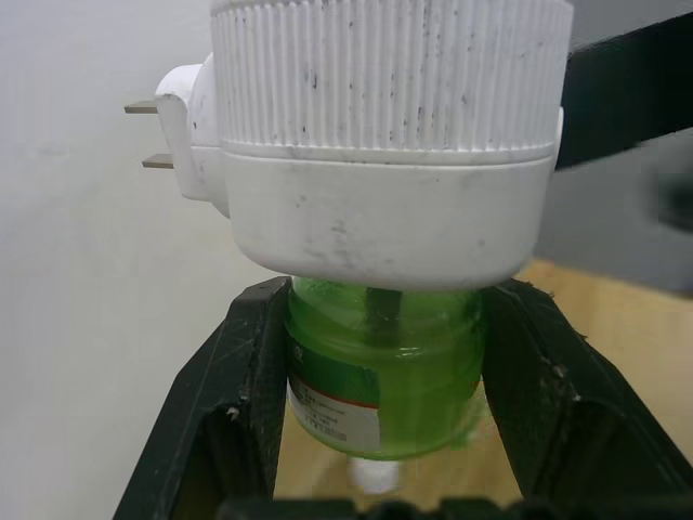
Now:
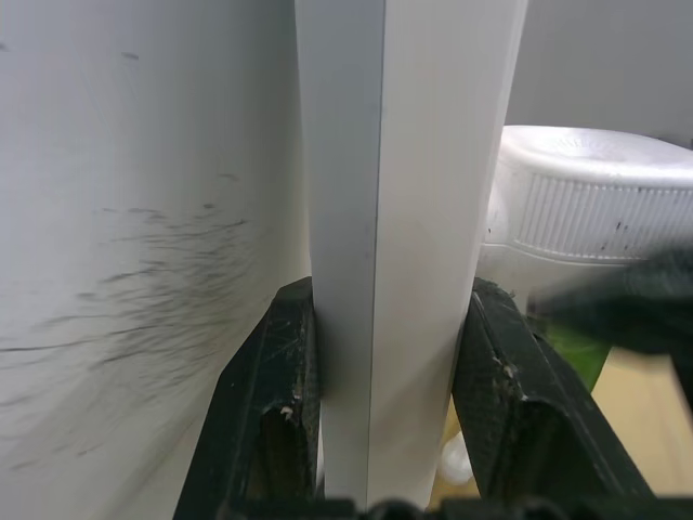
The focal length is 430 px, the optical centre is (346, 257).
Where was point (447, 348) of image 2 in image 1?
moved
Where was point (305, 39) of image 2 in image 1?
out of view
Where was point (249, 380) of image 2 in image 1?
on the gripper
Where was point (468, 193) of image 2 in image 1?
moved
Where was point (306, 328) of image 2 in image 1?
on the gripper
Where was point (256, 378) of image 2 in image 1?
on the gripper
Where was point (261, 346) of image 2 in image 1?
on the gripper
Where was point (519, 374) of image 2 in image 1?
on the gripper
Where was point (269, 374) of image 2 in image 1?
on the gripper
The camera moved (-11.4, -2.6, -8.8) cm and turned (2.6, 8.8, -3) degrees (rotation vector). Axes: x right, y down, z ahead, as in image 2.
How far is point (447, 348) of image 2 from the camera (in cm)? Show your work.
Same point in image 1: it moved, so can't triangulate
Estimated depth ≈ 7.6 cm
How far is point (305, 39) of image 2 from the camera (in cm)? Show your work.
Same point in image 1: out of view, so can't triangulate
Estimated depth ≈ 5.7 cm
